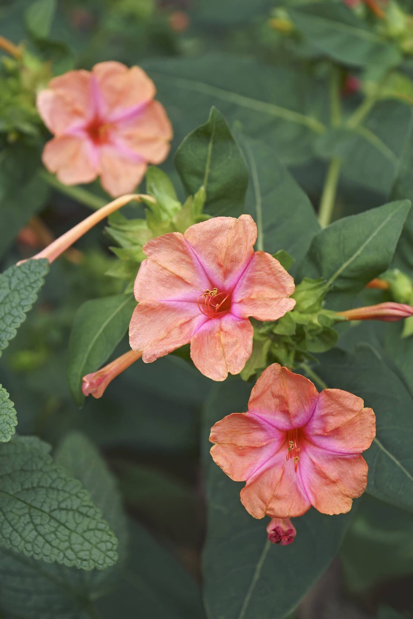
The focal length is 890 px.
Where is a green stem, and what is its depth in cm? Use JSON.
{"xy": [329, 192], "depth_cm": 22.1}
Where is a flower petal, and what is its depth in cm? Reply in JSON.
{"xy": [275, 489], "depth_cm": 14.0}
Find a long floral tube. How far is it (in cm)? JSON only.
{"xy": [85, 227], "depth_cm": 15.6}
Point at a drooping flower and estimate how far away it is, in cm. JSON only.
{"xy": [207, 294], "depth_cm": 14.7}
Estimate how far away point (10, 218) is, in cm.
21.9
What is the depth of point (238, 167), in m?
0.159
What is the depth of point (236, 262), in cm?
14.2
